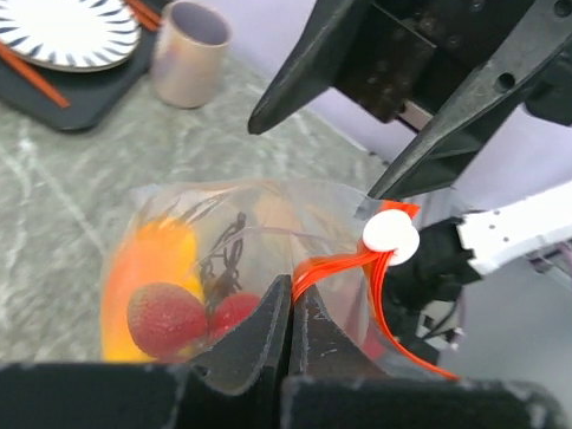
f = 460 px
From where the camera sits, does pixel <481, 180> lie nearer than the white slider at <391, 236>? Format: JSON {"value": false}
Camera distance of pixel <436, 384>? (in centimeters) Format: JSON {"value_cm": 3.2}
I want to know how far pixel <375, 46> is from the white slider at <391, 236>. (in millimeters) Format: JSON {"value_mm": 130}
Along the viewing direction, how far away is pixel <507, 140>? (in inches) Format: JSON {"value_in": 30.0}
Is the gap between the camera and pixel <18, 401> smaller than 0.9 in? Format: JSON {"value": false}
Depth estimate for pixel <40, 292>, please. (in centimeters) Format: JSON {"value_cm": 46.5}
